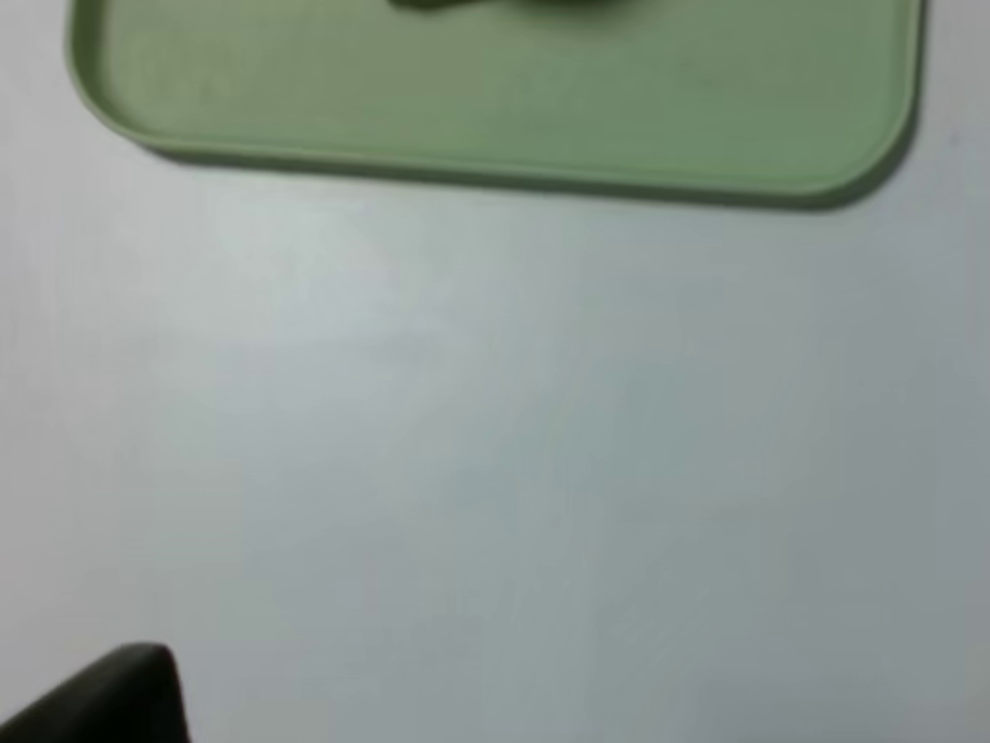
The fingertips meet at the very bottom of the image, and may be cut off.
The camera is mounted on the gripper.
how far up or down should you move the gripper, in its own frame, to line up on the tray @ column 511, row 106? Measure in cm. 3 centimeters up
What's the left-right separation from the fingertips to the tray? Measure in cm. 3 centimeters to the left
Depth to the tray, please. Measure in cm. 38 centimeters
